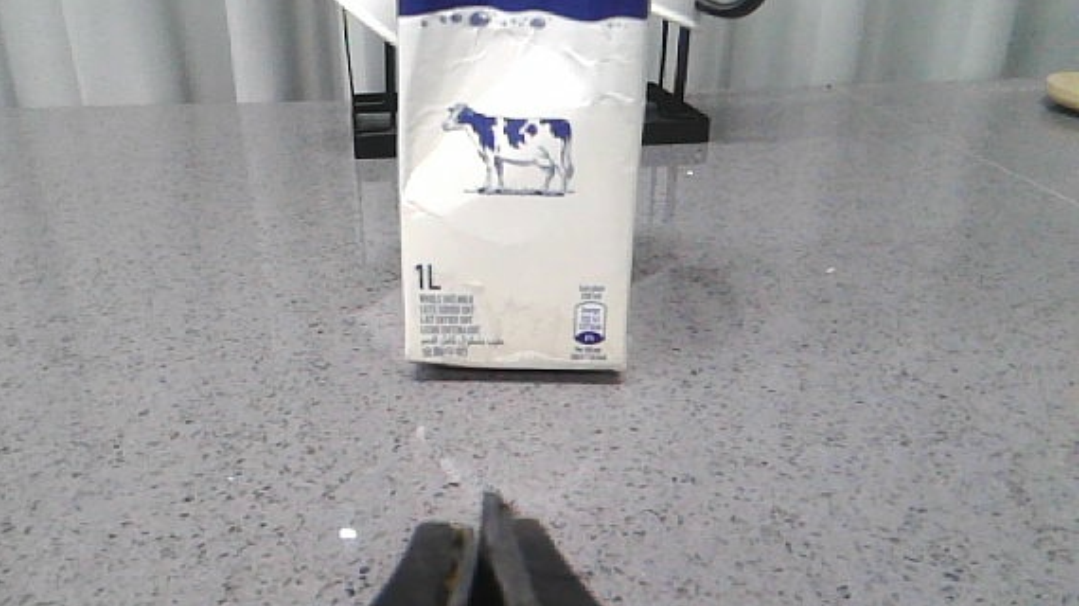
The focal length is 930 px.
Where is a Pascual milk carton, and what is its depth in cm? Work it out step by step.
Pixel: (521, 48)
Opposite edges: (400, 161), (636, 161)
Size in the image = 636 - 400 = 236 px
Real size ~ 7.1 cm
Distance = focal length * real size / size in the image = 930 * 7.1 / 236 = 28.0 cm
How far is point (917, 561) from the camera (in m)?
0.22
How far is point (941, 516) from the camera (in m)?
0.24
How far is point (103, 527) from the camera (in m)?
0.24
